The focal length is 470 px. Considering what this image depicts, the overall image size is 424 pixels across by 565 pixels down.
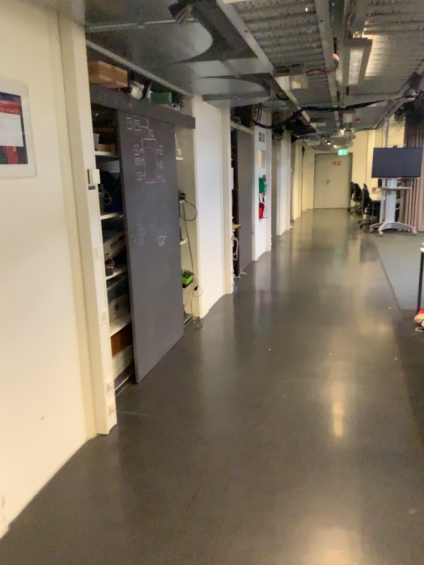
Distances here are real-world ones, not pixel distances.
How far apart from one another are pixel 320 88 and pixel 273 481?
9.26 feet

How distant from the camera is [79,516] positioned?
2.10 m

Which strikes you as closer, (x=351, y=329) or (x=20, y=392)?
(x=20, y=392)

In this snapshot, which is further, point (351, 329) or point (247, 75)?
point (351, 329)

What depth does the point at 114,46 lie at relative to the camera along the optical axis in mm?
2562

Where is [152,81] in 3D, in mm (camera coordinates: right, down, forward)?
(-443, -1458, 3428)

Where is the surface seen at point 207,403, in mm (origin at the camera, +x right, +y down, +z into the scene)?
(-35, 814, 3096)

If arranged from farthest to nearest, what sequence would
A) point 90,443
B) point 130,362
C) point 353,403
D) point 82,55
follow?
point 130,362 > point 353,403 > point 90,443 > point 82,55

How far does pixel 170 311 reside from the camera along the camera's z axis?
13.3 ft

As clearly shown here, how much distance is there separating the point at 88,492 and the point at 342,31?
2544mm

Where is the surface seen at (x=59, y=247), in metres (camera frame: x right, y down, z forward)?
(-0.78, -0.17, 2.39)

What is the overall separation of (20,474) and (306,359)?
7.58ft

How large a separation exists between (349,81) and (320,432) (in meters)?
2.41

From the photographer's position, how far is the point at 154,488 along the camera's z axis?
7.46 feet

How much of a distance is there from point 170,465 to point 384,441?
1.19 m

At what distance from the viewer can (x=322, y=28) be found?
220 centimetres

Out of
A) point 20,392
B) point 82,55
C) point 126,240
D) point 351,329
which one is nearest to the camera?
point 20,392

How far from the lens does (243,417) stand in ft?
9.56

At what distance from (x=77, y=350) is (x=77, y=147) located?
109cm

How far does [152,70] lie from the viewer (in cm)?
314

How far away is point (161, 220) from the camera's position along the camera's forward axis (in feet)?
12.4

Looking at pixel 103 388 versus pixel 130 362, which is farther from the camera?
pixel 130 362

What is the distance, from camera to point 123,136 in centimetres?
302
